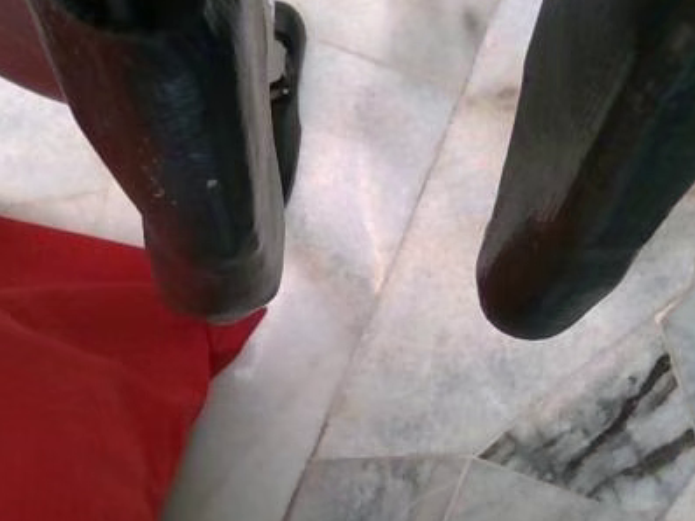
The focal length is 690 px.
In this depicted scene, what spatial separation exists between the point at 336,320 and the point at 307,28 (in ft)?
0.864

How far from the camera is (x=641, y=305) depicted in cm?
65.7

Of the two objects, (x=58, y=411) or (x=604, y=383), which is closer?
(x=58, y=411)

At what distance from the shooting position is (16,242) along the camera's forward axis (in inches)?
22.40

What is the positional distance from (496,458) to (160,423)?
1.154 feet

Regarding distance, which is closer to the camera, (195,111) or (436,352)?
(195,111)

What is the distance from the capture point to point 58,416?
0.299 m

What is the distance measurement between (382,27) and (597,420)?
417 millimetres

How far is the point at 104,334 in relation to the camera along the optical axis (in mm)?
432

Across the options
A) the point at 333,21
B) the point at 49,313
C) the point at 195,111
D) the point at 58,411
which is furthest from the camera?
the point at 333,21

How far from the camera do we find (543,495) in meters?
0.655

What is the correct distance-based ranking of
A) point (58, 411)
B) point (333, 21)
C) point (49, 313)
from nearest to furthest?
point (58, 411)
point (49, 313)
point (333, 21)

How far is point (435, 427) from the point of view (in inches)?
25.39

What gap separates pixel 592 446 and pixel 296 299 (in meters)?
0.316

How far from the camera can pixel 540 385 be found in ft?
2.137

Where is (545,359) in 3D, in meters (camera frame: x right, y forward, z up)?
(0.185, 0.651, -0.094)

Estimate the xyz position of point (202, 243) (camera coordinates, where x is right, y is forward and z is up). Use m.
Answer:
(-0.015, 0.073, 0.002)

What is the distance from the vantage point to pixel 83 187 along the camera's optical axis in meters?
0.612

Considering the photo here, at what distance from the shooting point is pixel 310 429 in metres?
0.637

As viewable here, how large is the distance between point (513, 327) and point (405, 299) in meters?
0.543

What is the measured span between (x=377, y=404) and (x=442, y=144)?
0.247m

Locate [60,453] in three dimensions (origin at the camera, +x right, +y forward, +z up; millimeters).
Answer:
(-119, 276, -80)

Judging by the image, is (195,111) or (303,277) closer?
(195,111)
